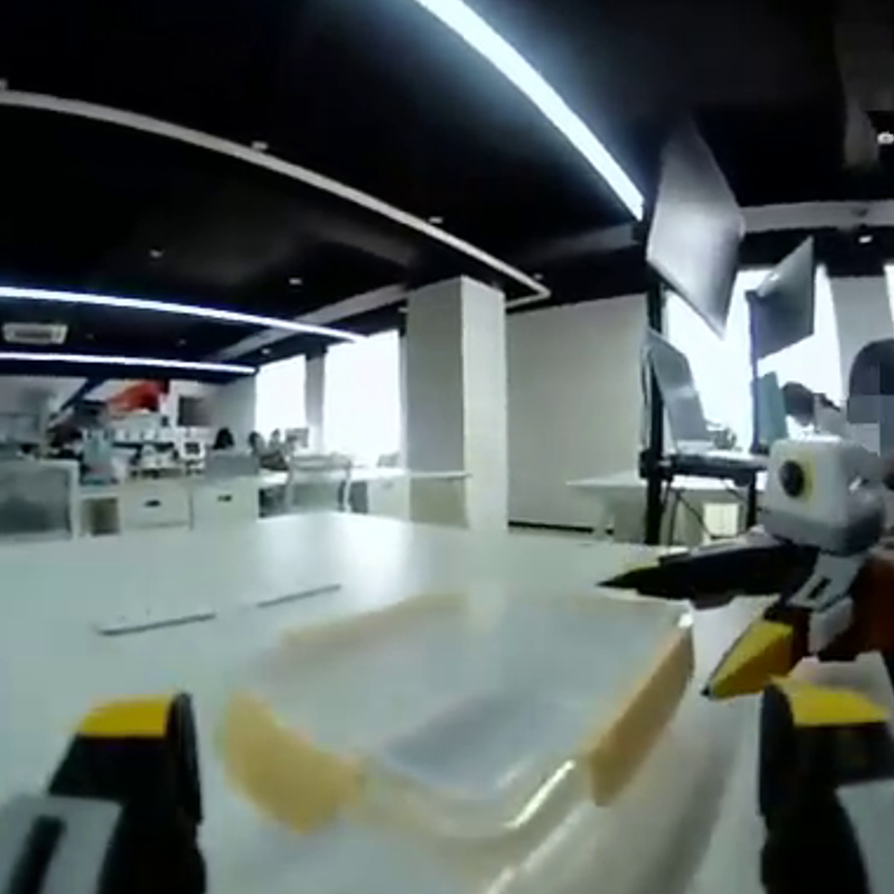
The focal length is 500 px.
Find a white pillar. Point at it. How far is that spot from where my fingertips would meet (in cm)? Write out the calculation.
Where the fingertips would meet: pixel (463, 657), depth ≈ 12.4 cm
White pillar: pixel (455, 321), depth ≈ 457.2 cm
Forward = object depth - fingertip depth = 457.2 - 12.4 = 444.8 cm
Right of the fingertips ≈ -17.0 cm
Down from the fingertips ≈ -142.9 cm
Distance = √(forward² + right² + down²) = √(444.8² + (-17.0)² + (-142.9)²) = 467.5 cm
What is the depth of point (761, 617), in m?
0.203
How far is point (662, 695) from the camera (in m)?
0.173
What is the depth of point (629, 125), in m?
2.514
